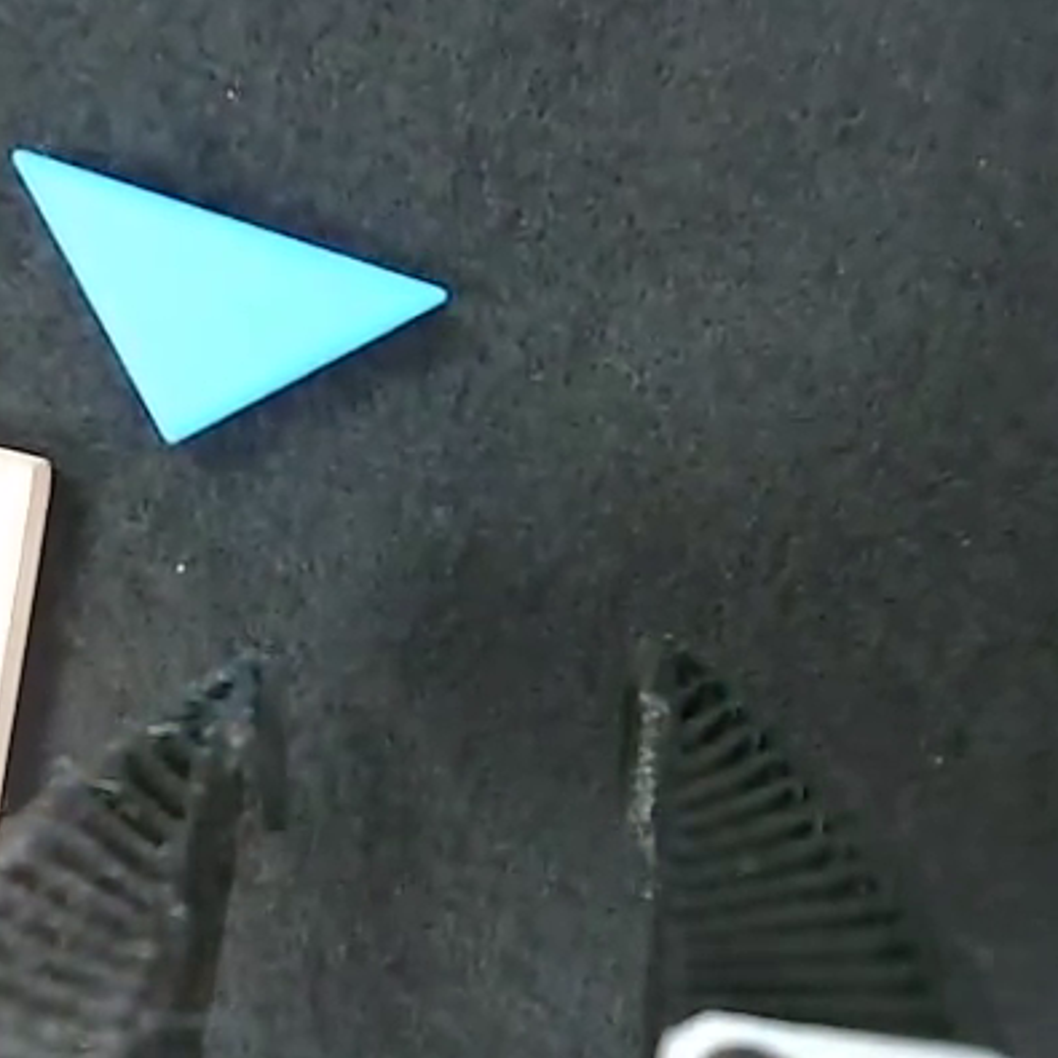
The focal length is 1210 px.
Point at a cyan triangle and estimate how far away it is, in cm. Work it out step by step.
Location: (215, 290)
Edge pixels: (161, 432), (232, 219)
Size in pixels = √((232 − 161)² + (432 − 219)²) = 225 px
Actual size ≈ 2.4 cm
Depth = focal length × actual size / size in pixels = 1210 × 2.4 / 225 = 12.9 cm
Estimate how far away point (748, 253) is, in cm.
13.9
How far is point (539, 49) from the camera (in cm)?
13.6
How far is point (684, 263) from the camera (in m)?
0.139
